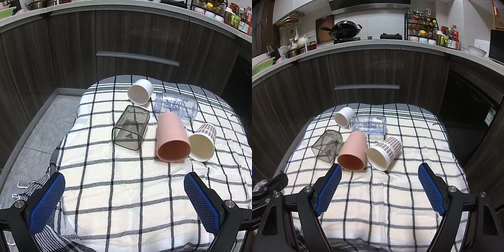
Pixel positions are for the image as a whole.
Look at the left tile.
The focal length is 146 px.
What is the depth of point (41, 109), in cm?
100.5
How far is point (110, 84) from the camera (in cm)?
51.1
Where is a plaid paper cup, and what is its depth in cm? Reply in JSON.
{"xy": [203, 143], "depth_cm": 29.2}
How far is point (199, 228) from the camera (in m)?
0.210
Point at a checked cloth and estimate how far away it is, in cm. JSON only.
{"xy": [126, 196], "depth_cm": 25.7}
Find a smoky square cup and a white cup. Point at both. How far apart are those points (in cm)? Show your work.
Smoky square cup: pixel (131, 131), depth ≈ 29.7 cm
White cup: pixel (140, 91), depth ≈ 41.0 cm
Difference in the image plane ≈ 11.9 cm
Depth difference = 41.0 - 29.7 = 11.3 cm
Distance = sqrt(difference in the image plane^2 + depth difference^2) = sqrt(11.9^2 + 11.3^2) = 16.4 cm
